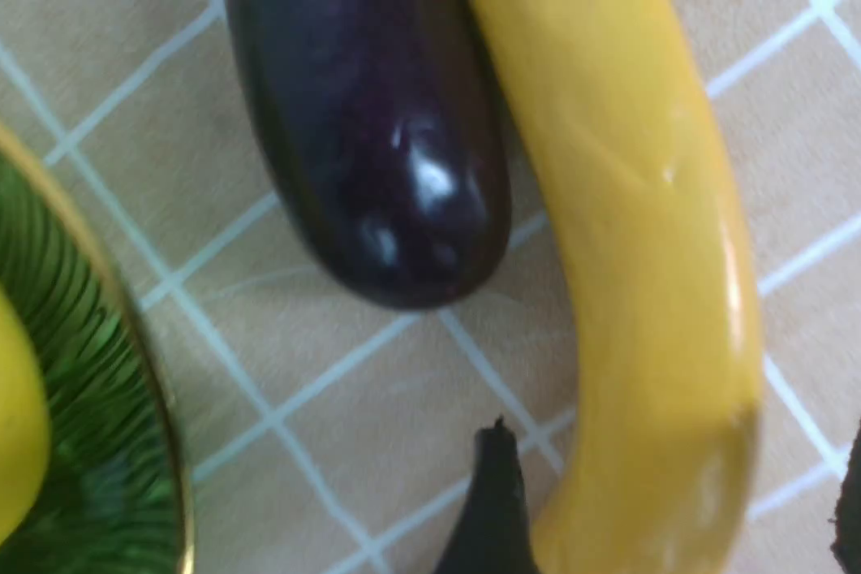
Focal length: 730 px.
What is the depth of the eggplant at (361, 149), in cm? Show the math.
True size ≈ 4.5 cm
Edge pixels: (266, 163), (500, 131)
Size in pixels = sqrt((500 - 266)^2 + (163 - 131)^2) = 236 px
Depth = focal length * true size / size in pixels = 730 * 4.5 / 236 = 13.9 cm
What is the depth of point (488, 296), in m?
0.171
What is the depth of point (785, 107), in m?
0.154
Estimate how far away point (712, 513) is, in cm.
13.7
